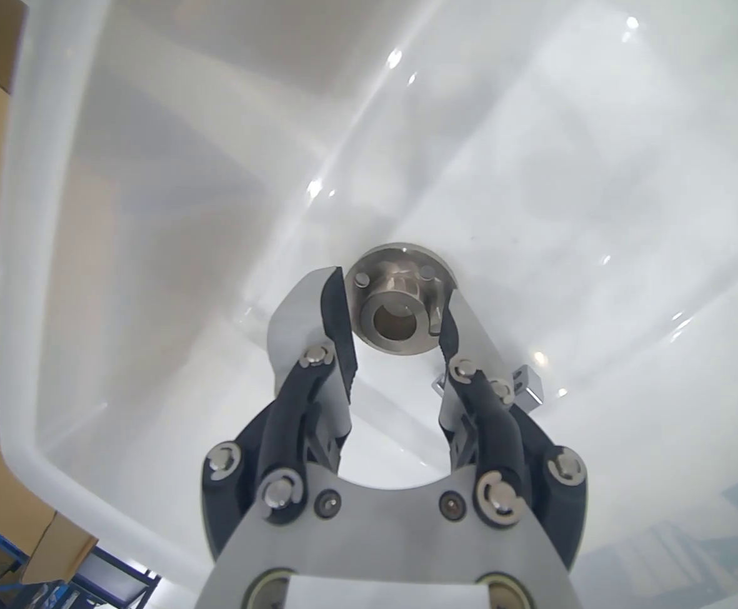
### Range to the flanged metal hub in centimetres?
About 12.8 cm.

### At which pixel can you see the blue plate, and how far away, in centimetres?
This photo doesn't show any blue plate.

